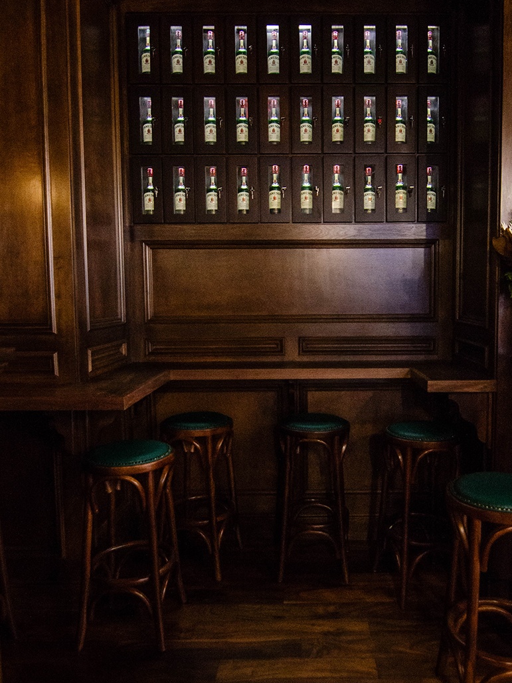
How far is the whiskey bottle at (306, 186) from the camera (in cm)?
338.3
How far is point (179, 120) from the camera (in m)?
3.396
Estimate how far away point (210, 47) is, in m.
3.389
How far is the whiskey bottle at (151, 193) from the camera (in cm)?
340.0
